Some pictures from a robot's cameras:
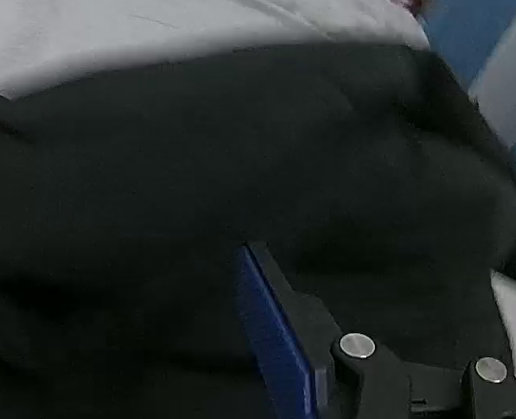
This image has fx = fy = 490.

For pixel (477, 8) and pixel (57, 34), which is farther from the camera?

pixel (477, 8)

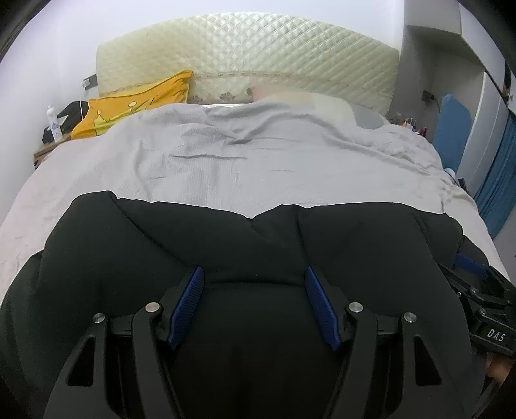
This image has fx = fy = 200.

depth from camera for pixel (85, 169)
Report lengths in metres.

0.355 metres

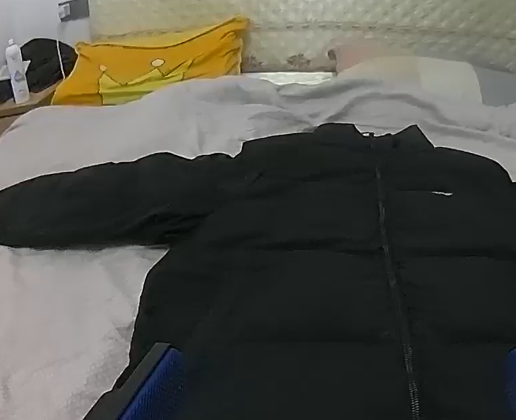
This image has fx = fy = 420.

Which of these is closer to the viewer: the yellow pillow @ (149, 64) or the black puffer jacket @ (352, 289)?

the black puffer jacket

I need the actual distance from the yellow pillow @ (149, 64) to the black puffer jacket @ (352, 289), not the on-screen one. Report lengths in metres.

1.061 metres

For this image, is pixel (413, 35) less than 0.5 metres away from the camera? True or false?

false

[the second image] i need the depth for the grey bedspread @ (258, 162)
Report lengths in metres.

0.438 metres

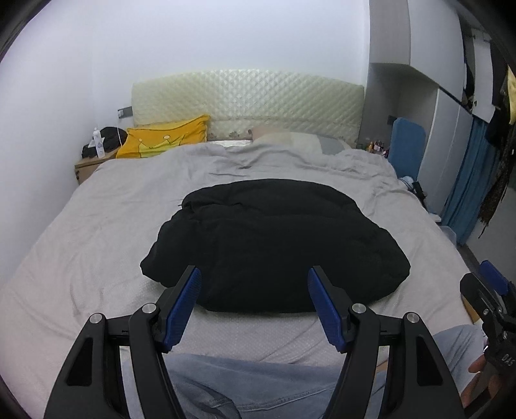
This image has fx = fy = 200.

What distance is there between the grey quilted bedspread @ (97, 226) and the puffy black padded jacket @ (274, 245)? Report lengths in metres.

0.607 metres

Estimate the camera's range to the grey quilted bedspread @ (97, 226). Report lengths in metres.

0.535 metres

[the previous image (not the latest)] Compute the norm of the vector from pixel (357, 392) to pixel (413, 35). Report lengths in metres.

1.254 metres

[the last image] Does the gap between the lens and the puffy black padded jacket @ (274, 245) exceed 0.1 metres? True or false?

true

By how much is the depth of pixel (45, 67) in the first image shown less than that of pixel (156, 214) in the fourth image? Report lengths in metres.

0.130 metres

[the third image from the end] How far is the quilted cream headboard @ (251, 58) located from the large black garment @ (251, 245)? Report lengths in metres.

0.986 metres

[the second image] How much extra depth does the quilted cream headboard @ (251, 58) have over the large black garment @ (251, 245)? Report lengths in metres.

0.609 metres

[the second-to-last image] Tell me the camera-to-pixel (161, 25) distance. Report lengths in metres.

1.338 metres

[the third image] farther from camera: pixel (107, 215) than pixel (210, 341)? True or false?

true

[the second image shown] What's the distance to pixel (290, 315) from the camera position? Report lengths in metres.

0.100 metres

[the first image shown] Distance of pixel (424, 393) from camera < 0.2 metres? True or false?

true

